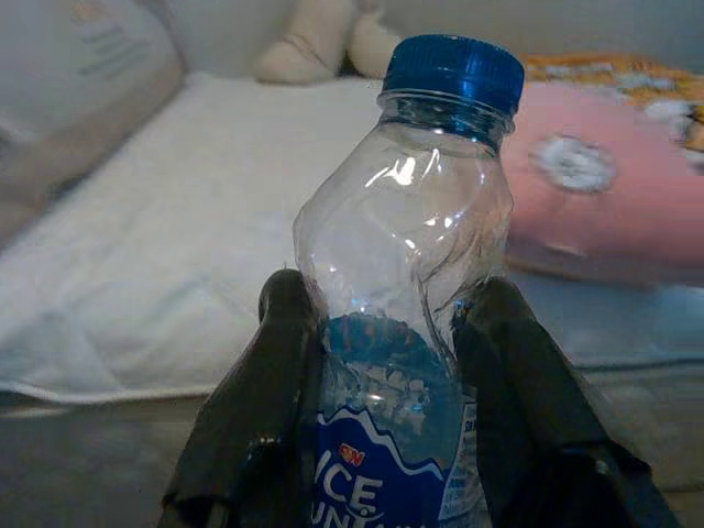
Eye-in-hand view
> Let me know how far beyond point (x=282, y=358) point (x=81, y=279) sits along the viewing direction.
By about 39.5 cm.
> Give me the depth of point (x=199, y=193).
Roughly 65.1 cm.
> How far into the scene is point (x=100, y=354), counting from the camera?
About 41.3 cm from the camera.
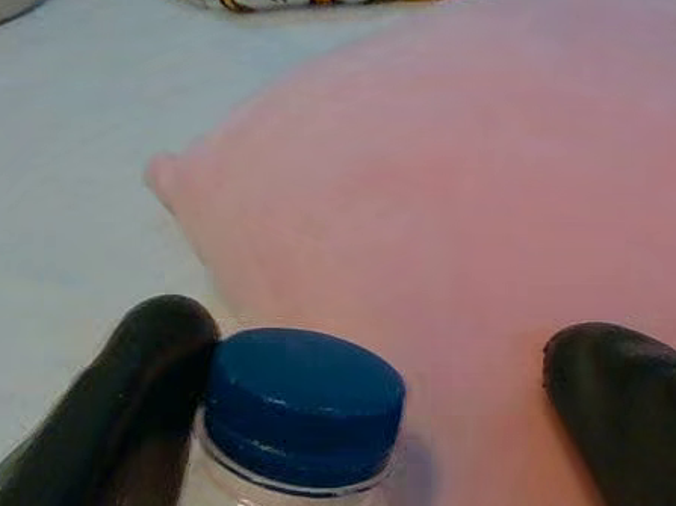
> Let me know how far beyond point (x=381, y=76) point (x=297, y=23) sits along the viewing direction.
By about 39.3 cm.
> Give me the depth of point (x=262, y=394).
Roughly 8.4 cm.
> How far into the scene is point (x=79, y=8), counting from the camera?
About 81.7 cm from the camera.
